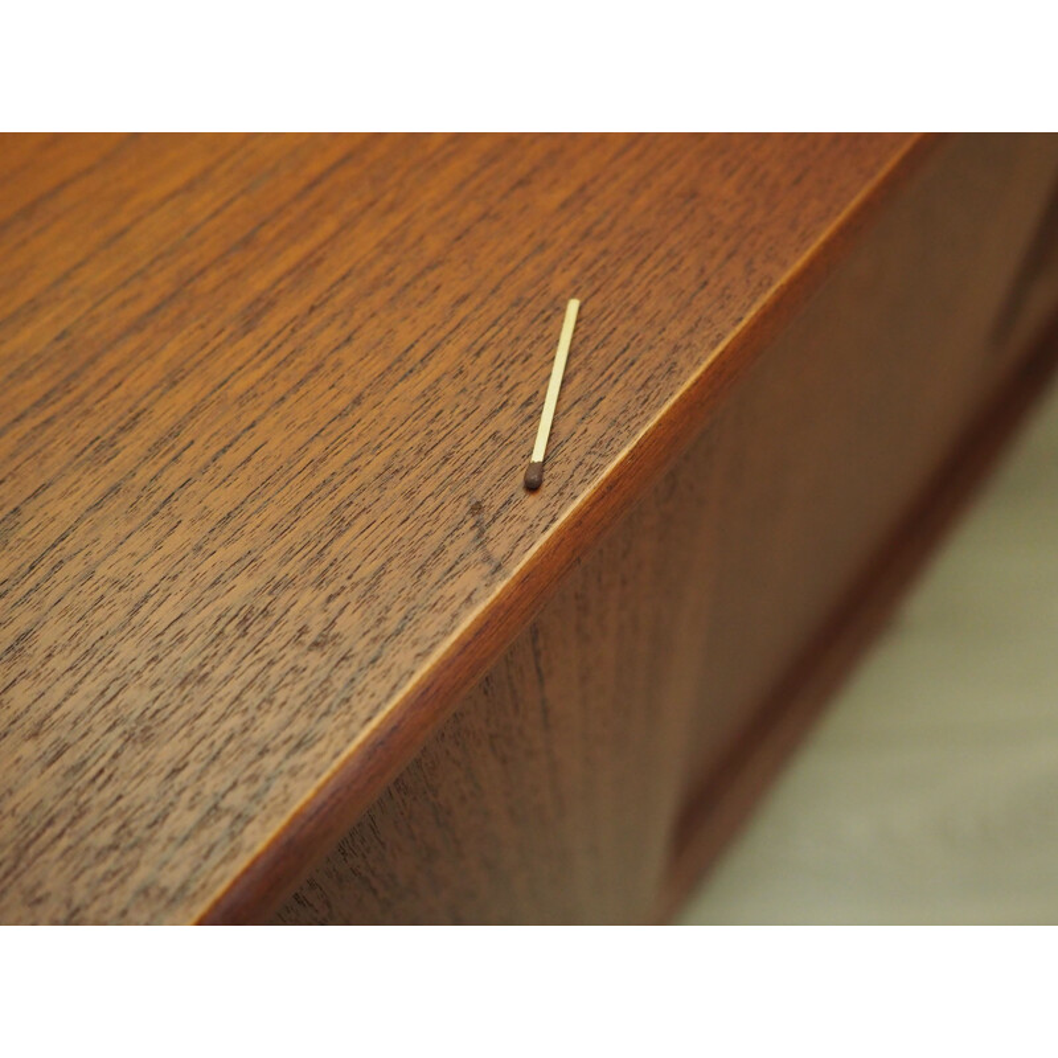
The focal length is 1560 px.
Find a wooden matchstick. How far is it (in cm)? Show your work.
Location: (552, 397)
Endpoints: (530, 489), (574, 298)
Span in pixels = √((574 - 530)² + (489 - 298)²) = 196 px
Real span ≈ 3.5 cm
Distance = focal length · real span / span in pixels = 1560 · 3.5 / 196 = 27.9 cm
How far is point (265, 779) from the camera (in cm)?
23.9
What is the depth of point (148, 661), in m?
0.253
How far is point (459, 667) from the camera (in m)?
0.252
